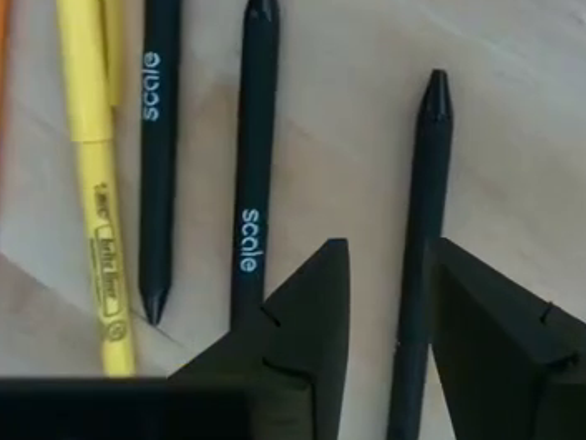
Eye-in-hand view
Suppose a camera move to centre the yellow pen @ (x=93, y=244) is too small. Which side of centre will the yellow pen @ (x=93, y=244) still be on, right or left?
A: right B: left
B: left

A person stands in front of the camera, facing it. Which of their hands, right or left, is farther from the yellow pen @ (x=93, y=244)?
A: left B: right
A: left

